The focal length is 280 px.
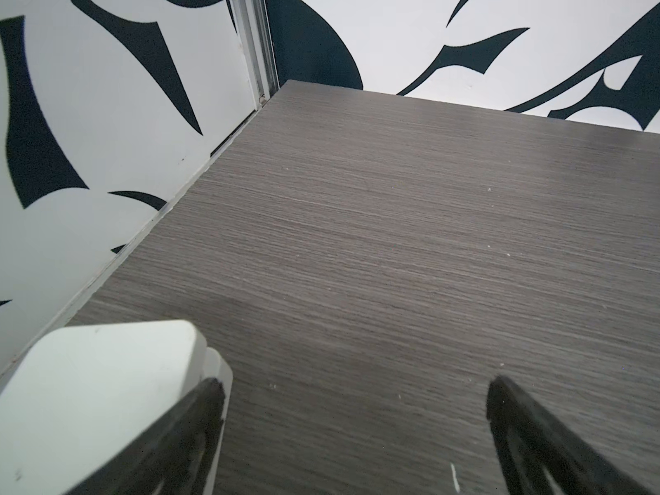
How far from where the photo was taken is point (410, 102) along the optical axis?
354 mm

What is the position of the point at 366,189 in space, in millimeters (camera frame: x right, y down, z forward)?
(36, -52, 259)

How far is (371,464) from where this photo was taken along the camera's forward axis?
139mm

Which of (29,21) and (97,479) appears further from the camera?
(29,21)

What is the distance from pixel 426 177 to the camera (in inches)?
10.47

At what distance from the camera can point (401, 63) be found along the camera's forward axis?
0.373 metres

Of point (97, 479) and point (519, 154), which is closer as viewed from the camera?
point (97, 479)

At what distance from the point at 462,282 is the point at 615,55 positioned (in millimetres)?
351

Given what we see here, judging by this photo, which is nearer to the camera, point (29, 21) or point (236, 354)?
point (236, 354)

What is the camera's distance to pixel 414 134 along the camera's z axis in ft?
1.020

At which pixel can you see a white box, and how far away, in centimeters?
[88,398], 11.4 centimeters

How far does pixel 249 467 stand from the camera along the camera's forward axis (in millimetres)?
143

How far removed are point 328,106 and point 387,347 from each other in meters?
0.297

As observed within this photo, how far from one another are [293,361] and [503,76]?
1.352 feet

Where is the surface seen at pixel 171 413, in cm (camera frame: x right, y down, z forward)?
(-4.6, 4.5, 8.7)

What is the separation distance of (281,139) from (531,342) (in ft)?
0.946

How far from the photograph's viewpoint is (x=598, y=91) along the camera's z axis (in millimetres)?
317

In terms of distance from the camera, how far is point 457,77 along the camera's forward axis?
36.0 centimetres
